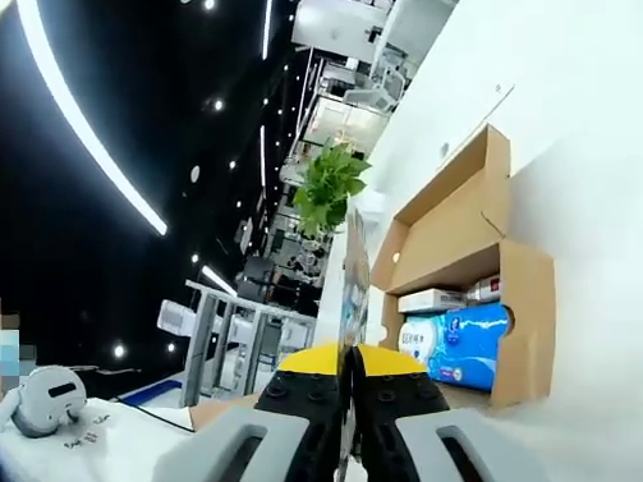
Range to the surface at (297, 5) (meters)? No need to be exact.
3.9m

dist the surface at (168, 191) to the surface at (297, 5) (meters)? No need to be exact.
4.5m

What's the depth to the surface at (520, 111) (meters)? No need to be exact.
0.3m

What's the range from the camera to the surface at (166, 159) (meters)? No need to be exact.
2.6m

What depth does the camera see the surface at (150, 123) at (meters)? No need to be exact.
2.1m

